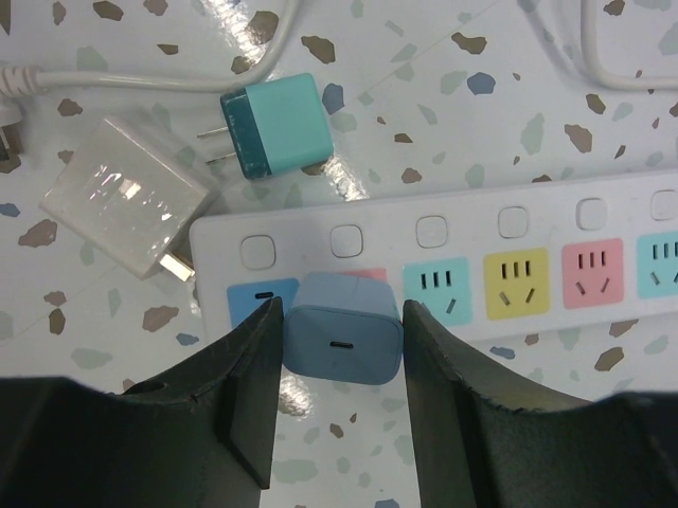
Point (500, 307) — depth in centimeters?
21.1
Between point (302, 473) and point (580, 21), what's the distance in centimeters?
30.0
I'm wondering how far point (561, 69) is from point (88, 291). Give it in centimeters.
28.3
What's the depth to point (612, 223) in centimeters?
21.2
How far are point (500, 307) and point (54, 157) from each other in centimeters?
23.7
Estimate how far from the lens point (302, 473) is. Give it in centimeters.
24.2
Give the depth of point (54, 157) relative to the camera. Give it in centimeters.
20.7
